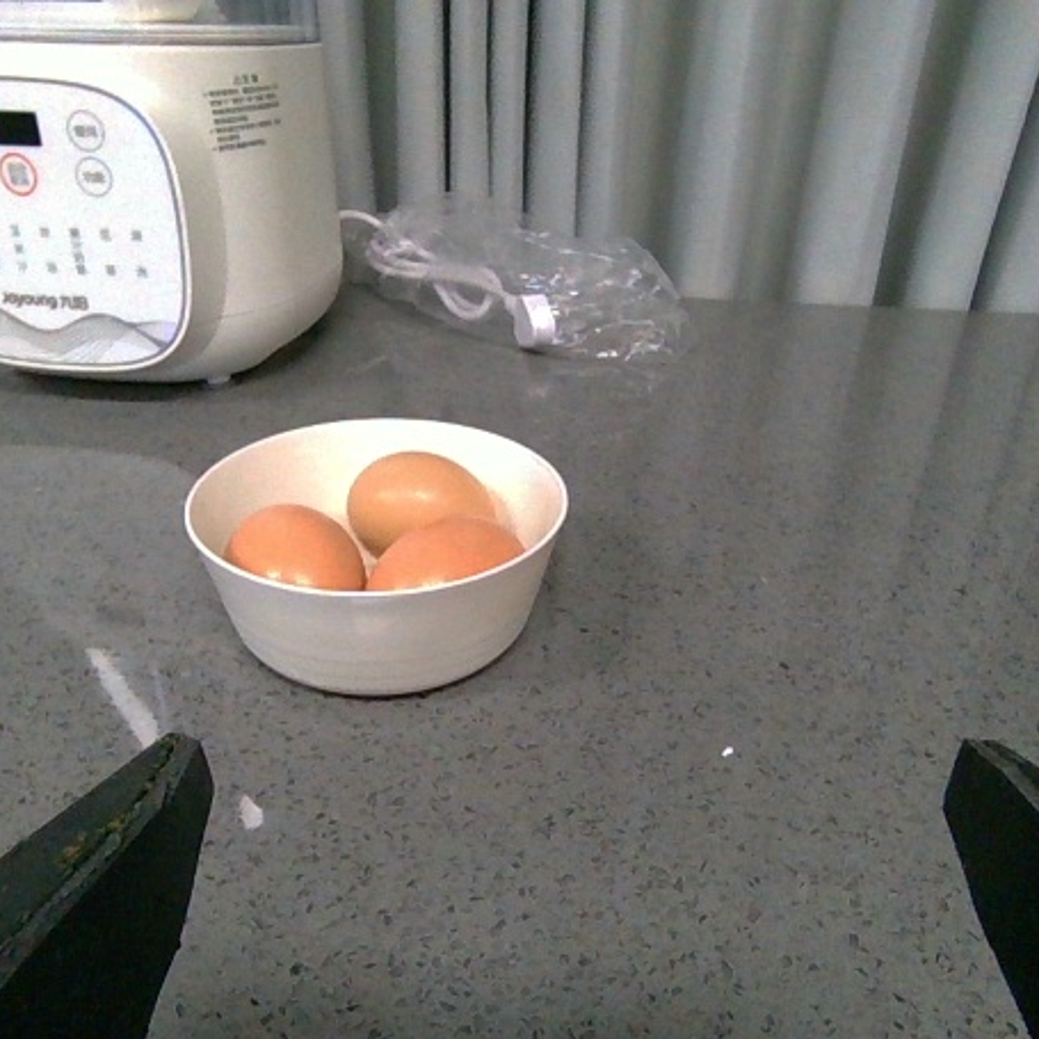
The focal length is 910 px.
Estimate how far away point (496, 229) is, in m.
0.607
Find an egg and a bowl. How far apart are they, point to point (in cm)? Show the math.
Egg: at (286, 542), depth ~ 26.8 cm
Bowl: at (403, 640), depth ~ 25.0 cm
Difference in the image plane ~ 4.5 cm
Depth difference = 26.8 - 25.0 = 1.8 cm
Total distance = sqrt(difference in the image plane**2 + depth difference**2) = sqrt(4.5**2 + 1.8**2) = 4.8 cm
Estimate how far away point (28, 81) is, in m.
0.388
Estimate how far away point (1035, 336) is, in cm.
61.5
